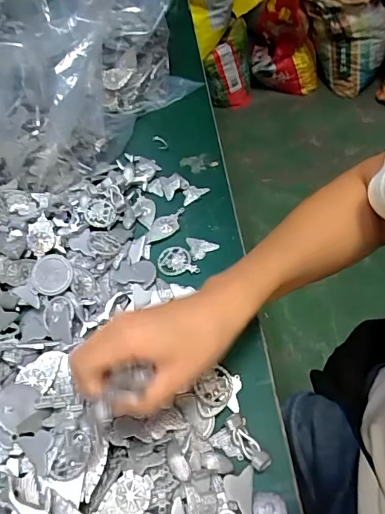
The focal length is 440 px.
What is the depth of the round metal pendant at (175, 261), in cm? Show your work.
Edge pixels: (156, 265), (197, 265)
Physical span ≈ 4.2 cm
Span in pixels = 197 − 156 = 41 px
Distance = focal length × physical span ÷ span in pixels = 440 × 4.2 ÷ 41 = 45.1 cm
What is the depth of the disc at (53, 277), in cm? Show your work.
Edge pixels: (30, 275), (73, 275)
Physical span ≈ 4.3 cm
Span in pixels = 73 − 30 = 43 px
Distance = focal length × physical span ÷ span in pixels = 440 × 4.3 ÷ 43 = 44.0 cm
